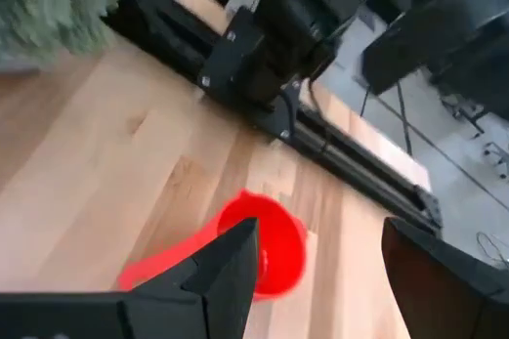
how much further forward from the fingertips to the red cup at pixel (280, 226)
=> 0.150 meters
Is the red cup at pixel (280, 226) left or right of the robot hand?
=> Left
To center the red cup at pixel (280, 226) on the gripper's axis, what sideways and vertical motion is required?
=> Left: 0.019 meters and down: 0.082 meters
